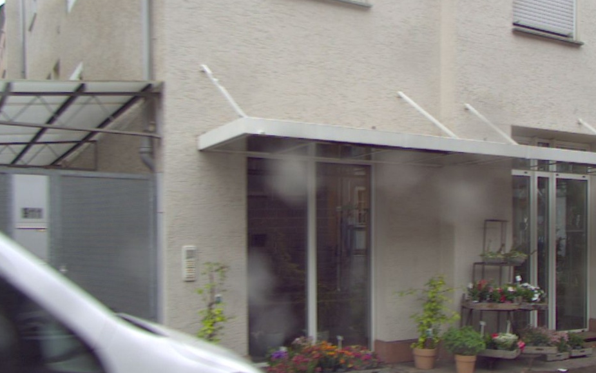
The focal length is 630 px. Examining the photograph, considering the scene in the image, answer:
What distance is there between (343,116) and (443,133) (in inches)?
52.2

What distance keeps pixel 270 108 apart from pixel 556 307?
582cm

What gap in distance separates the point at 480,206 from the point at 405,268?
51.4 inches

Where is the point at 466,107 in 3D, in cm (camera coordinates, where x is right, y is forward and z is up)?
(216, 819, 95)

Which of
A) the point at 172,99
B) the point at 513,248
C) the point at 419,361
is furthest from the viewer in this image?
the point at 513,248

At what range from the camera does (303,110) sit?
7305 millimetres

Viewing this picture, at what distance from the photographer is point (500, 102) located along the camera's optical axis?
8.58m

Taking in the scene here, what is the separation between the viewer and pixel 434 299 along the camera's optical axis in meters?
7.46

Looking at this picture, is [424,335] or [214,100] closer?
[214,100]

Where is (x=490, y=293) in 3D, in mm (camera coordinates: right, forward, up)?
(2366, 7621, -1260)

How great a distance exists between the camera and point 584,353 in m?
8.15

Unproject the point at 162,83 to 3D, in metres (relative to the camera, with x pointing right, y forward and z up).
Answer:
(-1.37, 6.61, 0.99)

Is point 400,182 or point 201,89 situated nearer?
point 201,89

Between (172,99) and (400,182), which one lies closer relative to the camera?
(172,99)

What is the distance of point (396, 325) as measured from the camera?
25.8 ft

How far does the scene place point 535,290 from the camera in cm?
783

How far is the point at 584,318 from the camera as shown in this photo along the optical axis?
9834mm

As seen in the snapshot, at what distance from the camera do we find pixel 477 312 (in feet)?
24.9

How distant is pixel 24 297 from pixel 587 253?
962 cm

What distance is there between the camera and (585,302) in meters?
9.84

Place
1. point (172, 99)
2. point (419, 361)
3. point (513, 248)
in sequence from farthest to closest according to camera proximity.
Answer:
point (513, 248) > point (419, 361) > point (172, 99)

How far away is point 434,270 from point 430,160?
137 centimetres

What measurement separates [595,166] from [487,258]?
2549mm
